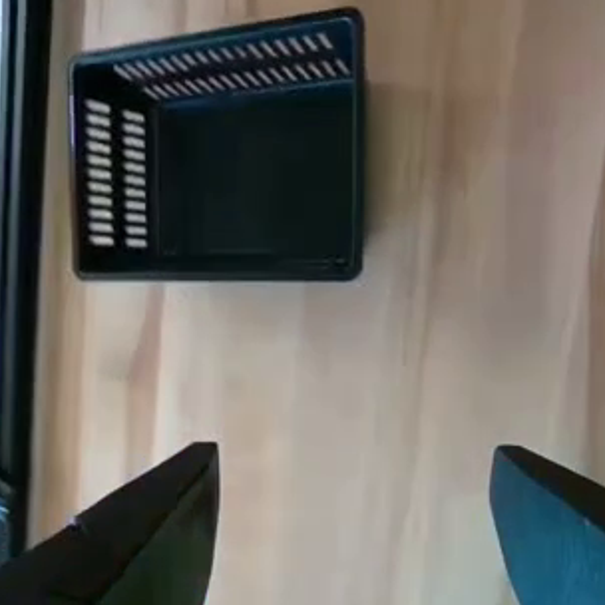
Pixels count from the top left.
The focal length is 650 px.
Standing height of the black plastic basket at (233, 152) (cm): 5
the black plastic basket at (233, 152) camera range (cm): 35
